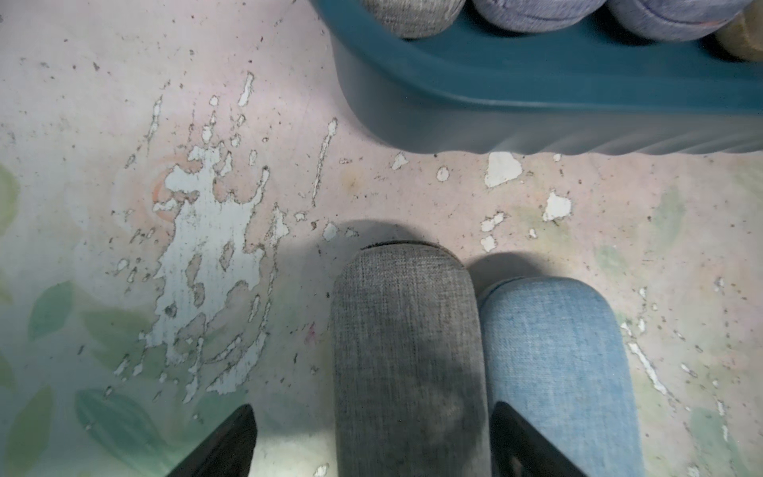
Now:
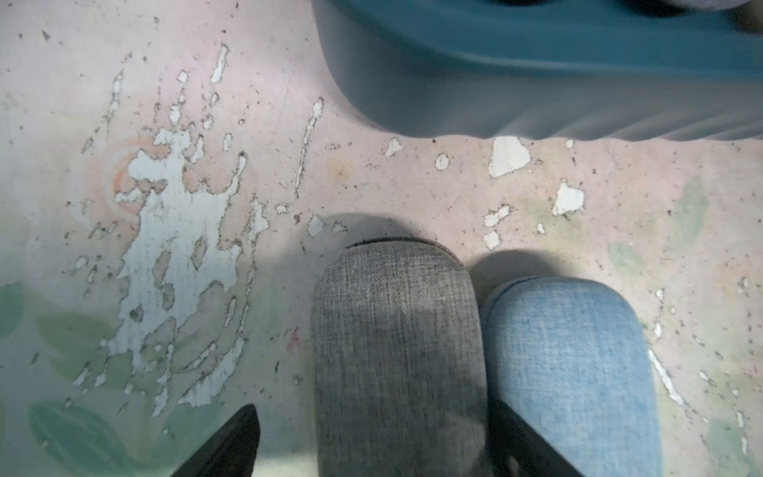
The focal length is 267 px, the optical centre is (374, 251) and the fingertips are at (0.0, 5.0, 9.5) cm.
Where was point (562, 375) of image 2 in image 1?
[543, 363]
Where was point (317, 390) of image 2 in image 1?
[336, 372]
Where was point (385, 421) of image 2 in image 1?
[396, 399]
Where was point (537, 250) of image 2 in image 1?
[530, 252]
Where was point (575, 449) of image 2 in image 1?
[558, 428]
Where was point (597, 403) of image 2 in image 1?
[575, 387]
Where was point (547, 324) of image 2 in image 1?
[529, 319]
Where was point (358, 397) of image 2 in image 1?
[372, 378]
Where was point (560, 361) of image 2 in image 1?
[542, 352]
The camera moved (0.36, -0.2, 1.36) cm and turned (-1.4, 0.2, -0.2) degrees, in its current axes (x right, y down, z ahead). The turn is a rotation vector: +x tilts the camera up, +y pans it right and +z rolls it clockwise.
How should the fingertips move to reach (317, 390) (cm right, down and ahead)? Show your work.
In image 1: (336, 372)
Lens distortion: small
With the camera's turn undone = (336, 372) rotated by (1.4, -0.2, 0.2) degrees = (335, 364)
Parallax in y = 364 - 390 = -26 px
Pixels from centre = 364 - 251 = 113 px
Depth = (focal length × move down - pixels from centre × move ahead) / parallax = (267 × (-0.2) - 113 × 1.36) / (-26) = (-53.4 - 153.68) / (-26) = -207.08 / (-26) = 8.0 cm
Right of the camera ≈ -1.7 cm
Down from the camera ≈ 3.8 cm
From the fingertips = (right, down, depth) - fingertips = (-1.7, 3.8, 8.0) - (0.0, 5.0, 9.5) = (-1.7, -1.2, -1.5) cm
Between the fingers? maybe
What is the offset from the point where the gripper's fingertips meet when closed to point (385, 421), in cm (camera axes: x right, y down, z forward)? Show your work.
In image 1: (396, 399)
Lens distortion: small
With the camera's turn undone = (396, 399) rotated by (1.4, -0.2, 0.2) degrees = (394, 391)
Parallax in y = 391 - 421 = -30 px
Pixels from centre = 391 - 251 = 140 px
Depth = (focal length × move down - pixels from centre × move ahead) / parallax = (267 × (-0.2) - 140 × 1.36) / (-30) = (-53.4 - 190.4) / (-30) = -243.8 / (-30) = 8.1 cm
Right of the camera ≈ 0.4 cm
Down from the camera ≈ 4.8 cm
From the fingertips = (right, down, depth) - fingertips = (0.4, 4.8, 8.1) - (0.0, 5.0, 9.5) = (0.4, -0.2, -1.4) cm
Between the fingers? yes
